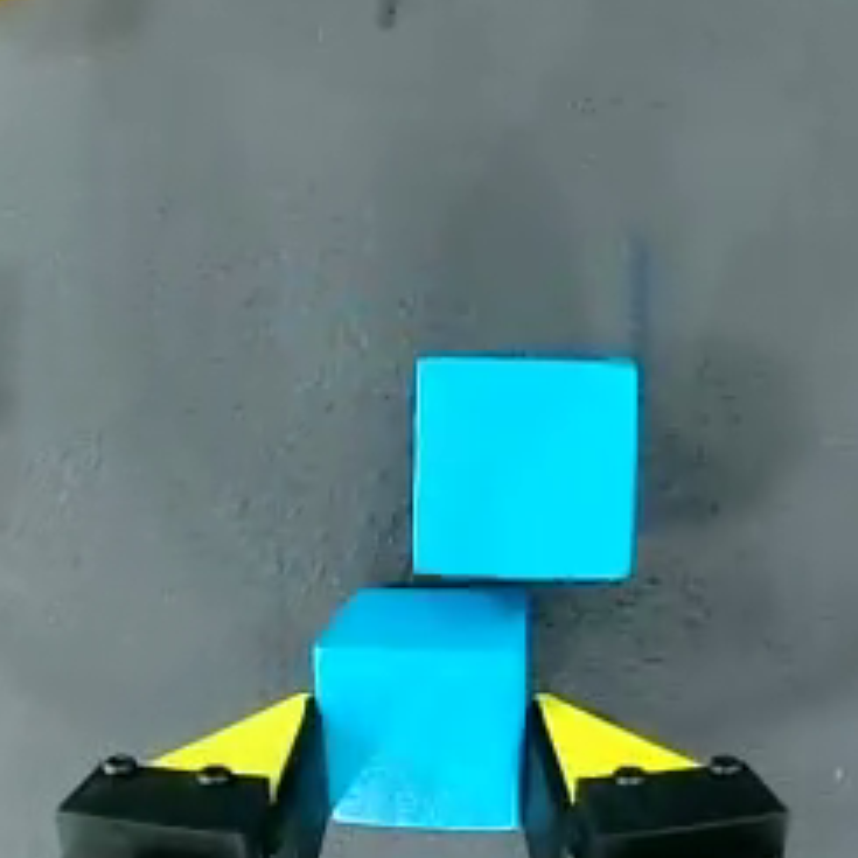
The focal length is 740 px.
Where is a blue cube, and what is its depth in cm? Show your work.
Pixel: (523, 443)
Edges: (414, 469), (635, 469)
Size in the image = 635 - 414 = 221 px
True size ≈ 2.9 cm
Distance from the camera = focal length · true size / size in the image = 740 · 2.9 / 221 = 9.7 cm
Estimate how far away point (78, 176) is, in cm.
12.9
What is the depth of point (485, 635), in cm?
9.8
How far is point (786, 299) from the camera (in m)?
0.122
